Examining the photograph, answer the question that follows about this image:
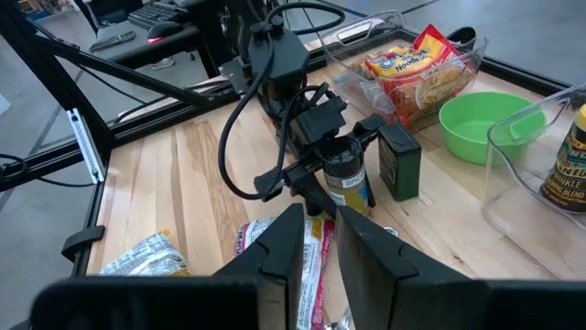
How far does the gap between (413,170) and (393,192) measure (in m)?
0.045

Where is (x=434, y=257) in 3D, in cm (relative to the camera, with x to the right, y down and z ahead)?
(14.9, 9.6, 31.3)

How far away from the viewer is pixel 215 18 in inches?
41.02

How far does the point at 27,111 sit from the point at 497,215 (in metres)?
4.877

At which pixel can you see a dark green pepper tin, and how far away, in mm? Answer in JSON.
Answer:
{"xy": [401, 160], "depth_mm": 328}

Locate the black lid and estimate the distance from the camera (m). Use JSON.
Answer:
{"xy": [343, 167], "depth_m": 0.303}

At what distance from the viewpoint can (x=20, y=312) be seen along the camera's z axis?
1.532m

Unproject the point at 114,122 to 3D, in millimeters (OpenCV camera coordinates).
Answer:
(-425, -105, 704)

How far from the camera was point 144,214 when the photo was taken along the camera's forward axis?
46.4 cm

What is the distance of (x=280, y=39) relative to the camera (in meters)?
0.314

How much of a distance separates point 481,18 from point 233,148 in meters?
3.123

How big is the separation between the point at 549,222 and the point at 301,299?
0.273m

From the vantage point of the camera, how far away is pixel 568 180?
29.4 cm

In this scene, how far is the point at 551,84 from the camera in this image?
0.449 meters

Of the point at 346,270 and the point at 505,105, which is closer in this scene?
the point at 346,270

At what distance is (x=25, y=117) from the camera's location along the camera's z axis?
3.521 m

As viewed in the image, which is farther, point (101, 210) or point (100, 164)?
point (100, 164)

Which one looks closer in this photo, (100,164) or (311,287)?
(311,287)

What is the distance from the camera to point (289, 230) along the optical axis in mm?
81
